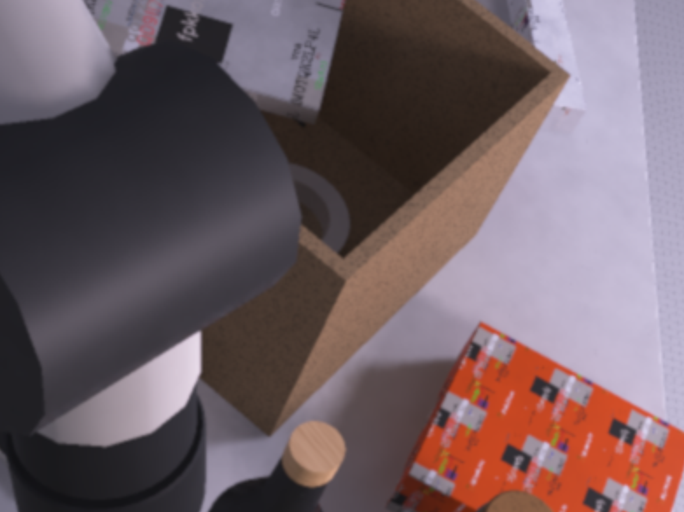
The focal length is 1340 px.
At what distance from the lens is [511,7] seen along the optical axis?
1420mm

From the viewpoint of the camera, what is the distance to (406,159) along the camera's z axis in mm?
1216

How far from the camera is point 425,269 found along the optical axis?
112.8cm

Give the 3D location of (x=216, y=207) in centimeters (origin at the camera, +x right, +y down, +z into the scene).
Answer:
(-3.7, -1.5, 40.7)

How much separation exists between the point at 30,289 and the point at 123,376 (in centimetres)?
6.2

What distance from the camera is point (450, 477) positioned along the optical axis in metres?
1.004

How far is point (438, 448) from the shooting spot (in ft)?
3.335

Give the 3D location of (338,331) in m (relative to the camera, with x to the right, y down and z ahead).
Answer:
(-0.002, 0.055, 0.984)

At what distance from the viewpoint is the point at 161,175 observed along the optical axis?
39.9cm

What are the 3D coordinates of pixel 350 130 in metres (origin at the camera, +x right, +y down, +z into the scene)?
(0.008, -0.116, 1.241)

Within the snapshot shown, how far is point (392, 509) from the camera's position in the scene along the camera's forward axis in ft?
3.411

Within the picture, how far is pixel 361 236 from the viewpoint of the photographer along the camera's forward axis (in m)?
1.190

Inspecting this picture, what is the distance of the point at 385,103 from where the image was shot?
1.193 meters
